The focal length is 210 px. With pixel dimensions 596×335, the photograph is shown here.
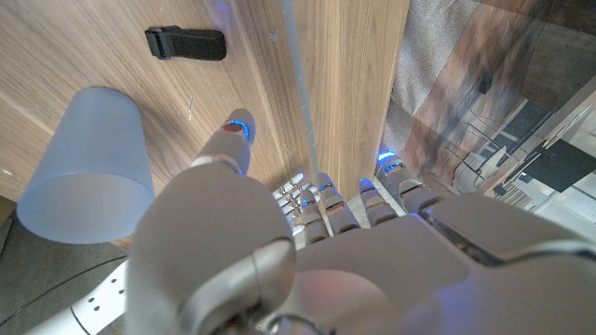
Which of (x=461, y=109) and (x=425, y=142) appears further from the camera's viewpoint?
(x=425, y=142)

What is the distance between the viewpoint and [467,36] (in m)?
0.37

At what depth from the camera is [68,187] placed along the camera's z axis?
16.4cm

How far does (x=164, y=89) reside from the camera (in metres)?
0.30

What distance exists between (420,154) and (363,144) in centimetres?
15.9

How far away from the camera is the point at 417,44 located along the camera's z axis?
1.485 feet

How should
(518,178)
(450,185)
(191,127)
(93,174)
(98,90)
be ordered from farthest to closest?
(450,185)
(518,178)
(191,127)
(98,90)
(93,174)

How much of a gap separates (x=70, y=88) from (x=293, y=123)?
337 mm

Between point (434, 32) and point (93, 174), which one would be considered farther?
point (434, 32)

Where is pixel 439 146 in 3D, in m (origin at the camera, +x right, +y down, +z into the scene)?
(0.340, -0.070, 0.501)

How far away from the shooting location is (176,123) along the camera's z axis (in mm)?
335

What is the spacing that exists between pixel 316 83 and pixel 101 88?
1.102 ft

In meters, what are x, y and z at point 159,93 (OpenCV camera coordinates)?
(-0.201, -0.112, 0.298)

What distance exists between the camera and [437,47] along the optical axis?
423 millimetres

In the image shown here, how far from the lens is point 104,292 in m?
0.34

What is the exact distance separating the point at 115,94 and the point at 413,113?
23.41 inches

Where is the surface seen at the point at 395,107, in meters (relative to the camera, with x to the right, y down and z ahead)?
(0.268, -0.180, 0.575)

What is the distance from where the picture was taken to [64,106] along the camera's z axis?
258 mm

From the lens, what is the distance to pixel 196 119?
1.141 ft

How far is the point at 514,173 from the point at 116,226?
0.62 meters

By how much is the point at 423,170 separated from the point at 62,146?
2.312 ft

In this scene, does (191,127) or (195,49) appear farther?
(191,127)

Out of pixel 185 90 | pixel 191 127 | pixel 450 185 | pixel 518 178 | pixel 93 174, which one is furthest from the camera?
pixel 450 185
